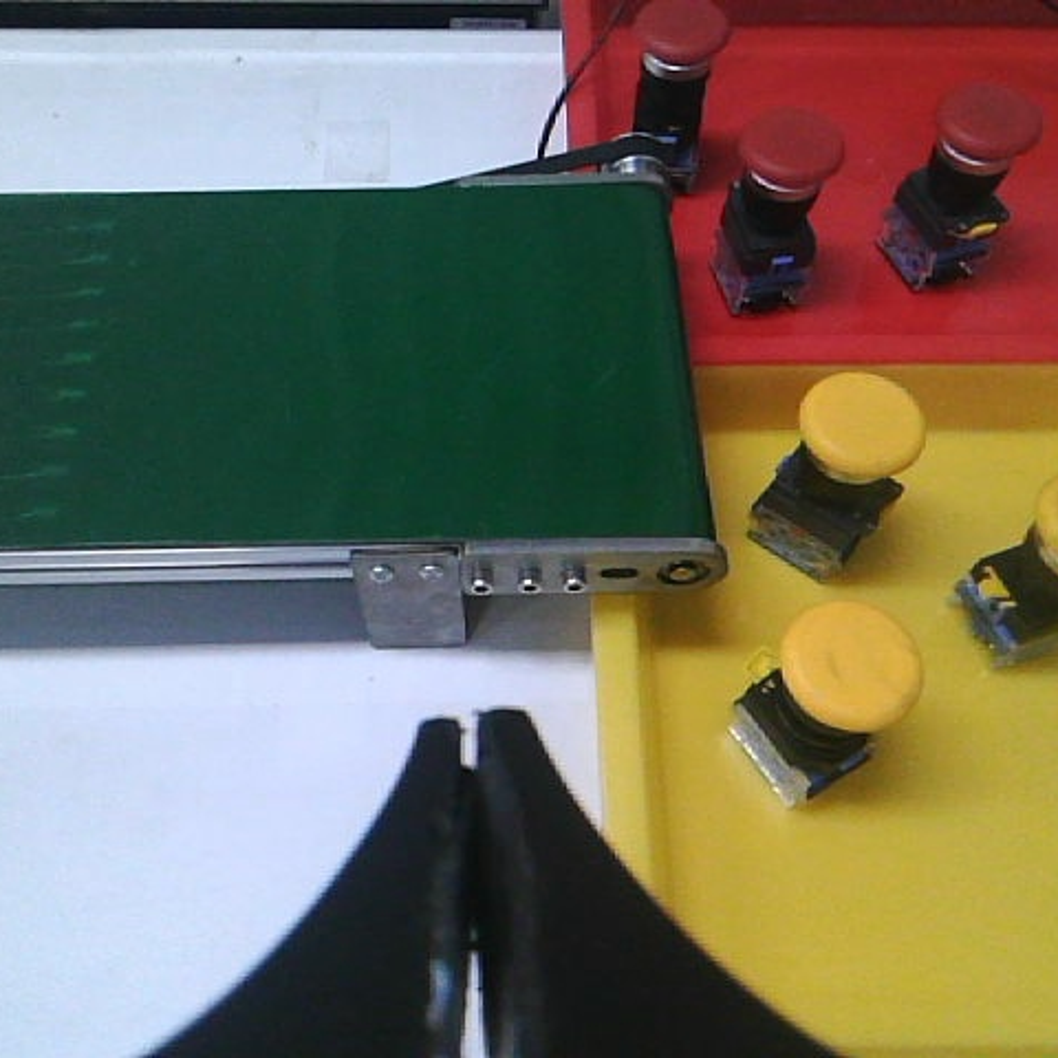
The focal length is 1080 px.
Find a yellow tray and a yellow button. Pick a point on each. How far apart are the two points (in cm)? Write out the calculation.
Yellow tray: pixel (975, 898), depth ≈ 33.7 cm
Yellow button: pixel (854, 671), depth ≈ 29.6 cm
Difference in the image plane ≈ 9.2 cm
Depth difference = 33.7 - 29.6 = 4.1 cm
Distance = √(difference in the image plane² + depth difference²) = √(9.2² + 4.1²) = 10.1 cm
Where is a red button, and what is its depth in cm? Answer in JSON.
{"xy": [990, 122], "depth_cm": 40.0}
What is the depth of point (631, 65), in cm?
53.6
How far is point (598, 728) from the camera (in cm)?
33.9
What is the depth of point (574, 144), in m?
0.470
